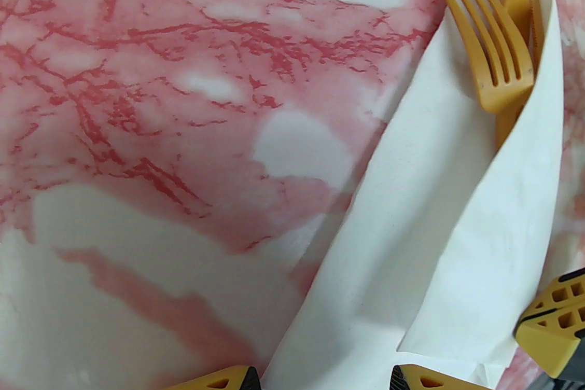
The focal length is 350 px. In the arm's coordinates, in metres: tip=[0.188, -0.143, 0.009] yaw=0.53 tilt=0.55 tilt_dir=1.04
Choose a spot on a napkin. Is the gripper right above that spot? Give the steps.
Napkin: pixel (429, 273)
Where the gripper would land: (291, 354)
Gap right in the image: about 0.056 m
Gap up in the image: about 0.016 m
Image right, in the arm's axes = (cos(yaw), sin(yaw)) = (cos(0.53), sin(0.53)) = (0.863, 0.506)
Image up, in the arm's axes = (-sin(yaw), cos(yaw)) = (-0.506, 0.863)
Move = gap right * image right + gap up * image up = 0.056 * (0.863, 0.506) + 0.016 * (-0.506, 0.863) = (0.040, 0.042) m
Target = tip + move = (0.188, -0.143) + (0.040, 0.042) = (0.228, -0.101) m
Distance to move = sqrt(0.040^2 + 0.042^2) = 0.058 m
Lined up (within 0.02 m)? 0.058 >= 0.02, so no
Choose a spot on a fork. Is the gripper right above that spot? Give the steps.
Fork: pixel (499, 57)
Where the gripper would land: (291, 354)
Gap right in the image: about 0.066 m
Gap up in the image: about 0.092 m
Image right, in the arm's axes = (cos(yaw), sin(yaw)) = (cos(0.53), sin(0.53)) = (0.863, 0.506)
Image up, in the arm's axes = (-sin(yaw), cos(yaw)) = (-0.506, 0.863)
Move = gap right * image right + gap up * image up = 0.066 * (0.863, 0.506) + 0.092 * (-0.506, 0.863) = (0.010, 0.113) m
Target = tip + move = (0.188, -0.143) + (0.010, 0.113) = (0.198, -0.030) m
Distance to move = sqrt(0.010^2 + 0.113^2) = 0.113 m
Lined up (within 0.02 m)? 0.113 >= 0.02, so no
